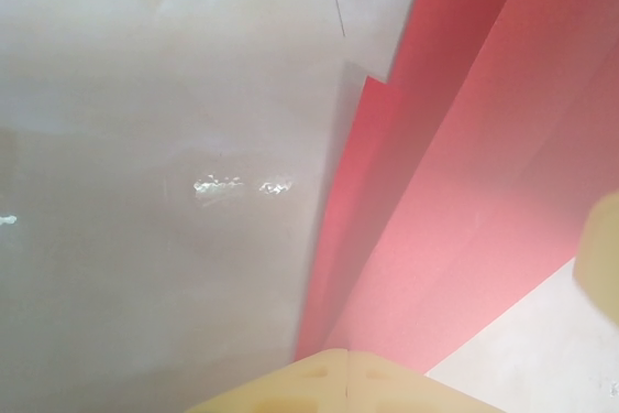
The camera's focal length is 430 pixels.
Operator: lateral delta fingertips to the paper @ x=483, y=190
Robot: right: 3.4 cm
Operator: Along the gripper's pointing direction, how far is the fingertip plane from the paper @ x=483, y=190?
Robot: 3.1 cm
